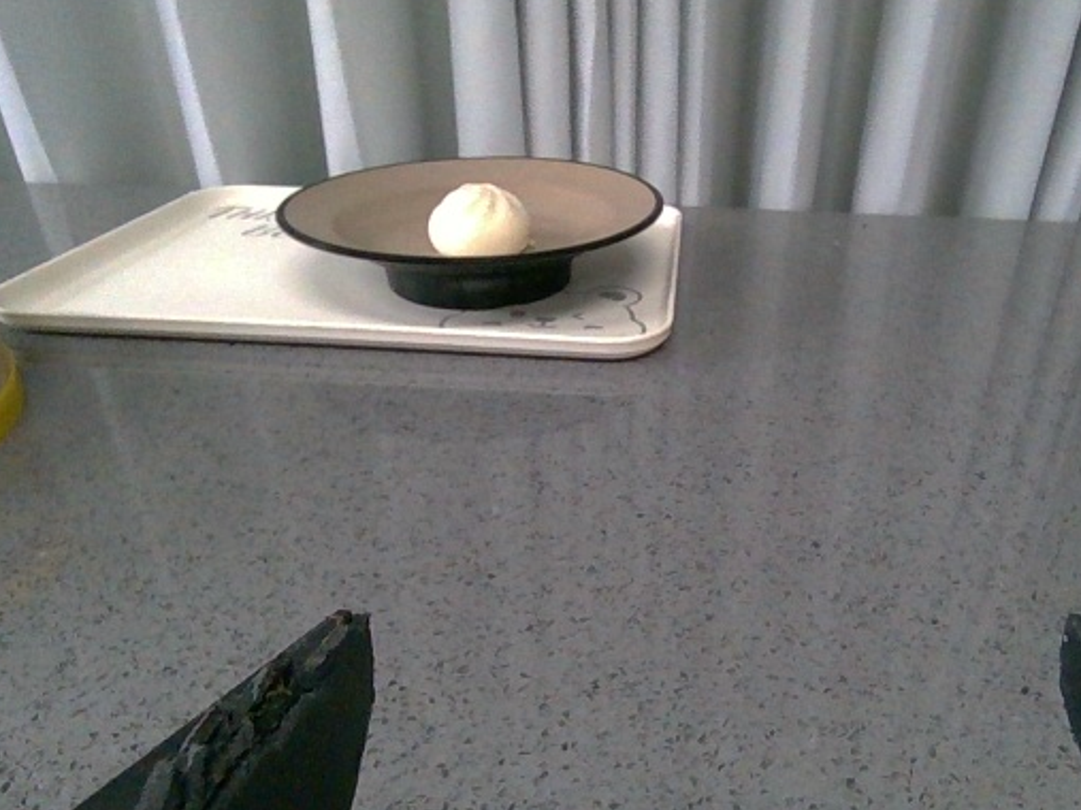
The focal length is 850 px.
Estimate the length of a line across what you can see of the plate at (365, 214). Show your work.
Physical size: about 18.8 cm
Edges: (286, 233), (636, 233)
Size in the image = 636 - 286 = 350 px
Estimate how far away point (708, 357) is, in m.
0.449
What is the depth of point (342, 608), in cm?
27.3
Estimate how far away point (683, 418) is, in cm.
39.0
